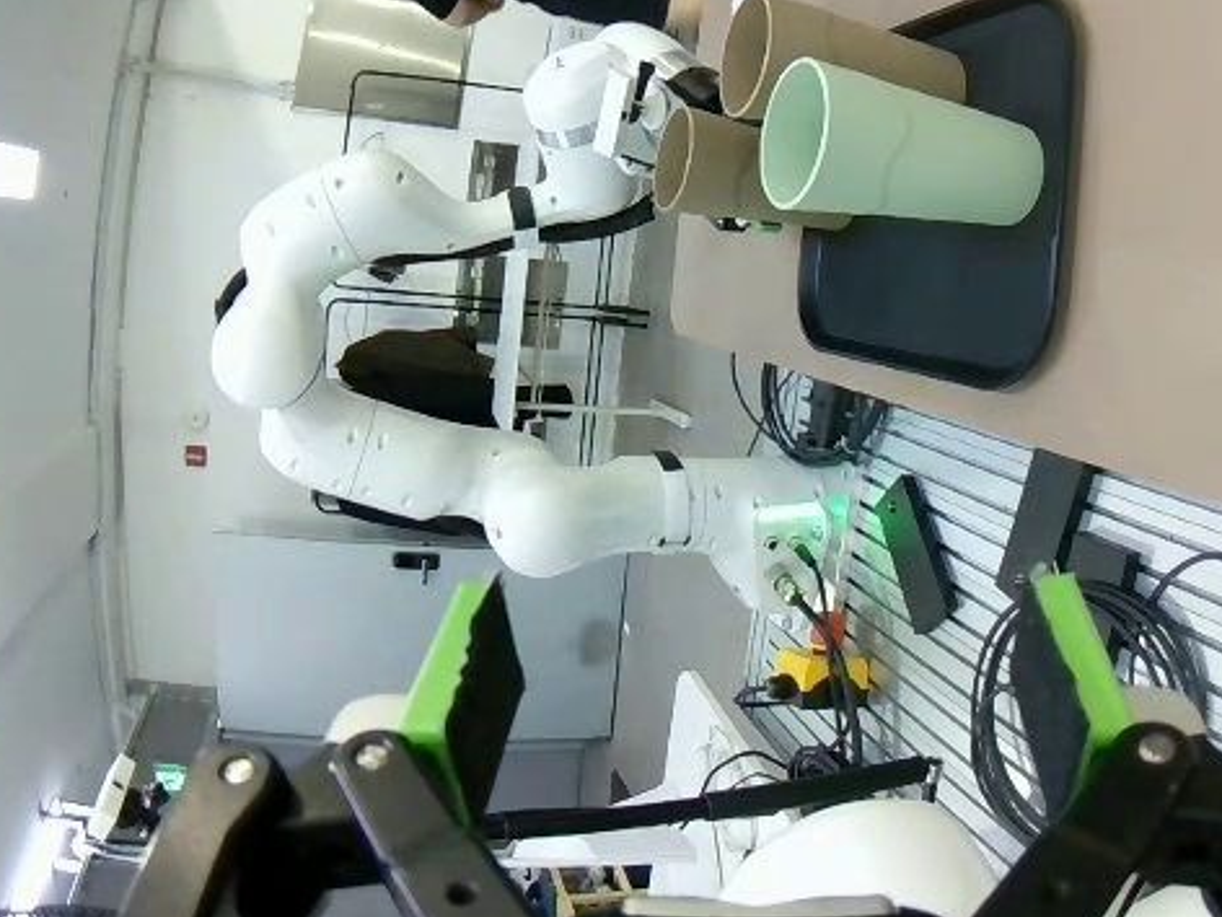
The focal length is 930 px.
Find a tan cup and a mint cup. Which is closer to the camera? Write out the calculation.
Tan cup: at (775, 29), depth: about 55.6 cm
Mint cup: at (855, 141), depth: about 48.1 cm
Comparison: 48.1 < 55.6
Answer: mint cup
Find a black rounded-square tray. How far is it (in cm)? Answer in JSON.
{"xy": [954, 301], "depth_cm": 62.7}
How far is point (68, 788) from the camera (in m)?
3.071
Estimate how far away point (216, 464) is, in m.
4.062
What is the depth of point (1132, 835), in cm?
8.1
